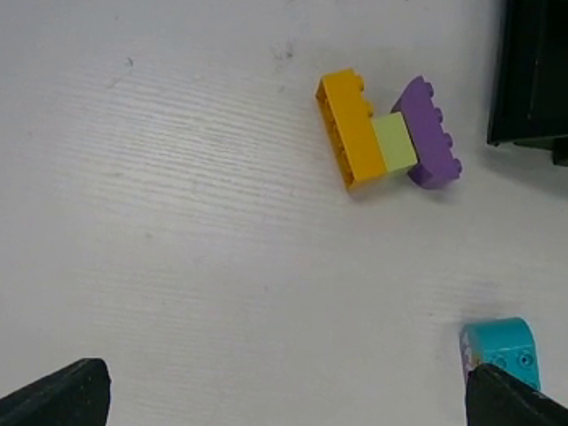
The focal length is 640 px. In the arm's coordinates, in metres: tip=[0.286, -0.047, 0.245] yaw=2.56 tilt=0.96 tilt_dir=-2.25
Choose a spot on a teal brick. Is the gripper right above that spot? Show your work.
Teal brick: pixel (502, 347)
Going straight down, the gripper lands at: (248, 358)
Error right in the image ≈ 0.141 m
Error up in the image ≈ 0.007 m
Image right, in the arm's axes = (cos(yaw), sin(yaw)) = (cos(2.56), sin(2.56)) = (-0.836, 0.549)
Image up, in the arm's axes = (-sin(yaw), cos(yaw)) = (-0.549, -0.836)
Move = error right × image right + error up × image up = 0.141 × (-0.836, 0.549) + 0.007 × (-0.549, -0.836) = (-0.122, 0.072) m
New position = tip + move = (0.286, -0.047) + (-0.122, 0.072) = (0.164, 0.025) m
Distance to move = √((-0.122)² + 0.072²) = 0.142 m
Lined up (within 0.02 m)? 0.142 ≥ 0.02, so no
